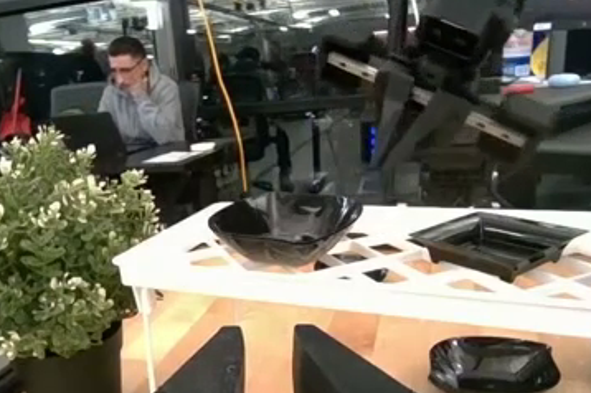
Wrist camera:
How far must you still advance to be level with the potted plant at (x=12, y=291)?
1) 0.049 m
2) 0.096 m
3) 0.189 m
3
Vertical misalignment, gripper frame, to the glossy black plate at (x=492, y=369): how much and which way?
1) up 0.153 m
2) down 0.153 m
2
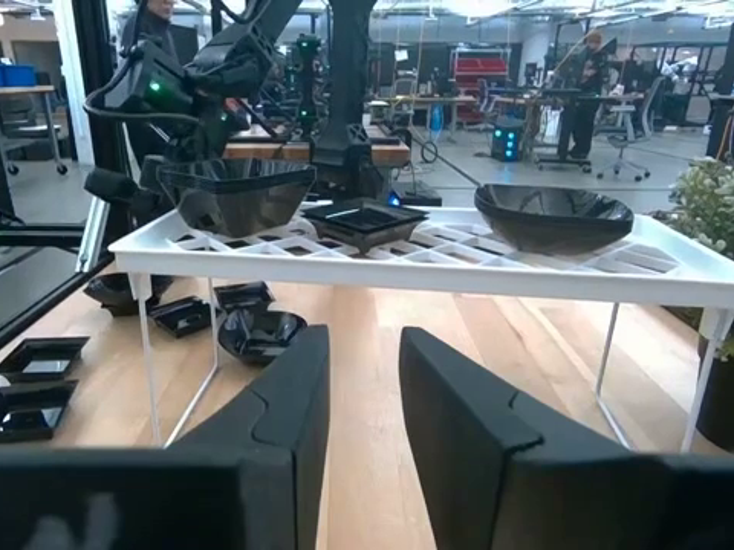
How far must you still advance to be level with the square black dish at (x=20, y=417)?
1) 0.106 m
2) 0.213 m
2
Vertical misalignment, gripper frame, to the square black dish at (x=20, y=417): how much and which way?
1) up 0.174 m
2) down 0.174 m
2
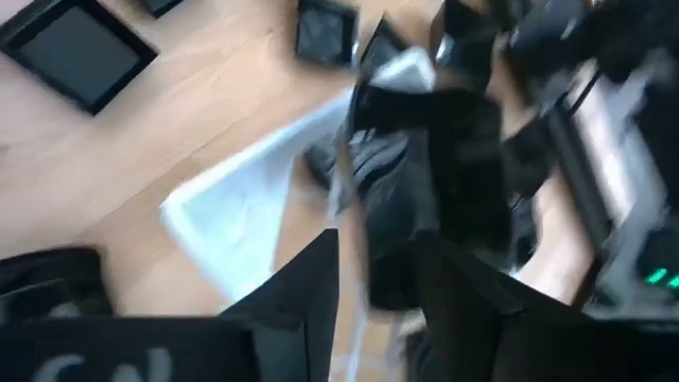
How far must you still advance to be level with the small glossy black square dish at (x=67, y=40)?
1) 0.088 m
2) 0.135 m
2
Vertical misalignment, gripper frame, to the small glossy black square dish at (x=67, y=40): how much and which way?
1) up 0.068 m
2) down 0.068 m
1
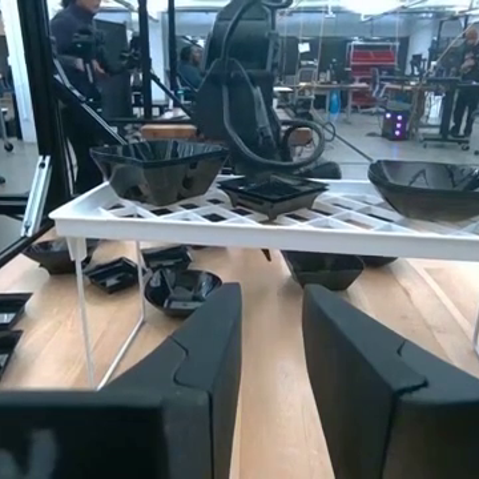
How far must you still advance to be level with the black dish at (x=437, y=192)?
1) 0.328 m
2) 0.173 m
2
